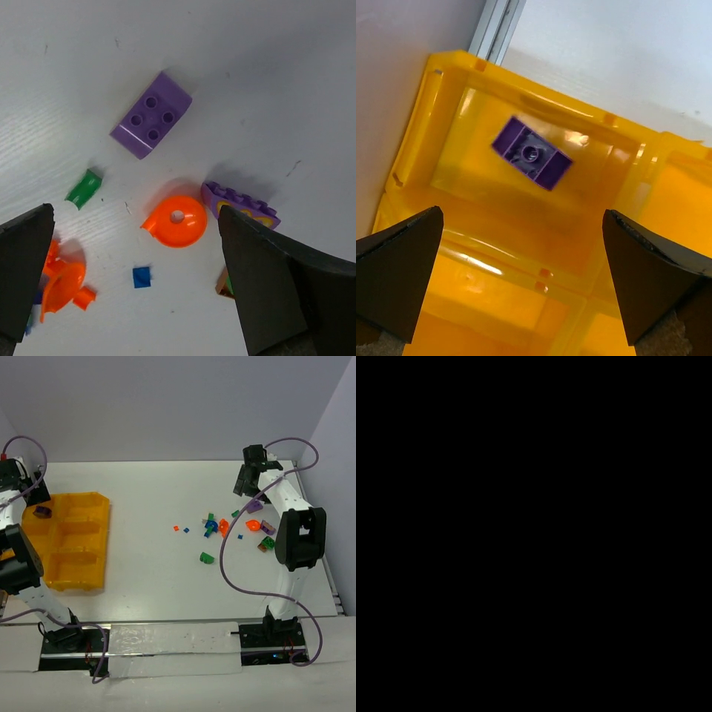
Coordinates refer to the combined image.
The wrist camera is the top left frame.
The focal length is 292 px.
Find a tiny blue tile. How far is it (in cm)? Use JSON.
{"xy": [140, 277], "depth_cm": 27.1}
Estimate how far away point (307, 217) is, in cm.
27.0
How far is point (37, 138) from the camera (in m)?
0.236
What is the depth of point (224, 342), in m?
0.306
